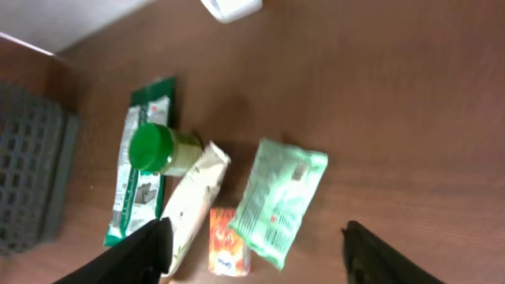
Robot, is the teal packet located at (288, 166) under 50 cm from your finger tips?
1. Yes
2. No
1

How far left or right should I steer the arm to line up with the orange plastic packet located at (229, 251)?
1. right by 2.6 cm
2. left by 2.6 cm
2

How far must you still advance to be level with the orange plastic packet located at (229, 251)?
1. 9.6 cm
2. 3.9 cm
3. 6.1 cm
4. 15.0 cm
4

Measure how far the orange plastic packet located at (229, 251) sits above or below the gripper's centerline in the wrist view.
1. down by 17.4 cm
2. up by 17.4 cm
1

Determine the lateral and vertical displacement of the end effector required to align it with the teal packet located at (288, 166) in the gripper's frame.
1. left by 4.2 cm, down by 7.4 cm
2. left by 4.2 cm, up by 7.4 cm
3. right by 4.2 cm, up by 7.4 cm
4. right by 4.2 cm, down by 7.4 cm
4

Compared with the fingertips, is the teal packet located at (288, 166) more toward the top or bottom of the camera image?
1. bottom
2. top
2

